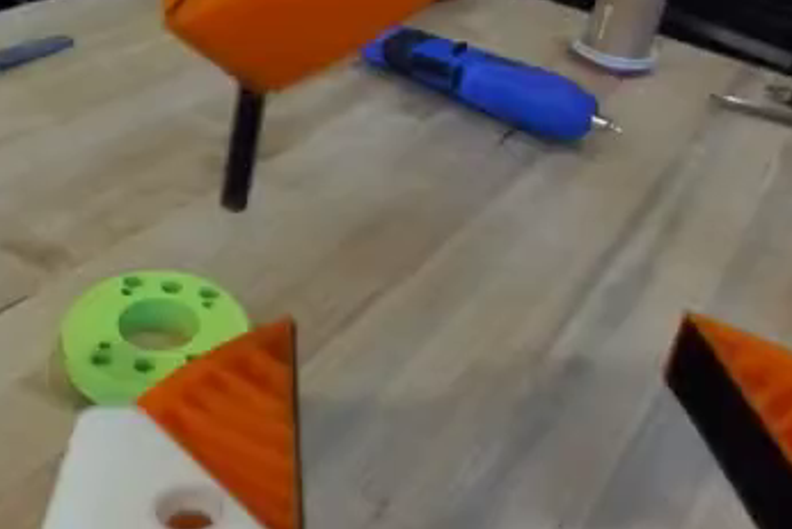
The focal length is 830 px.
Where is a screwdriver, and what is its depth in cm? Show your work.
Location: (502, 88)
Edges: (485, 111), (502, 58)
Apparent size = sqrt((502 - 485)^2 + (111 - 58)^2) = 56 px
Physical size: about 4.1 cm
Depth = focal length * physical size / apparent size = 830 * 4.1 / 56 = 60.8 cm
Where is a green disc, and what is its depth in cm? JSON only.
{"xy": [152, 319], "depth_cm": 41.4}
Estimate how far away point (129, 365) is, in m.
0.371
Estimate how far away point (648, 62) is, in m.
0.765
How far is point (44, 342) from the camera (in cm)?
40.5
